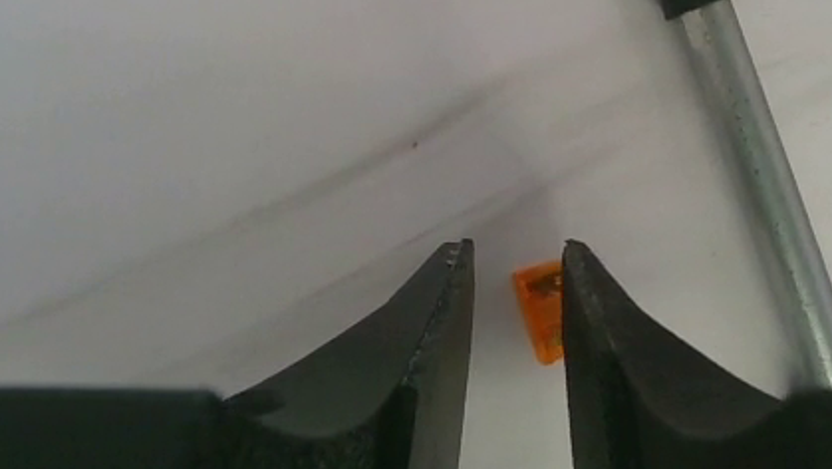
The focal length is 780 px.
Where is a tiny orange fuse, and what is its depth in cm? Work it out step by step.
Pixel: (541, 285)
Endpoints: (535, 267), (557, 358)
Size in pixels = √((557 - 535)² + (358 - 267)²) = 94 px
Real size ≈ 1.8 cm
Distance = focal length · real size / size in pixels = 780 · 1.8 / 94 = 14.9 cm
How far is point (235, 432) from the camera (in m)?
0.04
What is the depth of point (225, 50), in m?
0.14
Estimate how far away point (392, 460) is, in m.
0.08
